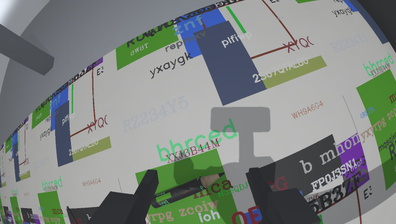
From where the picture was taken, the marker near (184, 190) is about 17 cm away.
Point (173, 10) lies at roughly 116 cm from the camera.
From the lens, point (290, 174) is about 17 cm away.
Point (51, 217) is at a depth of 22 cm.
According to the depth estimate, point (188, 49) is 23 cm from the camera.
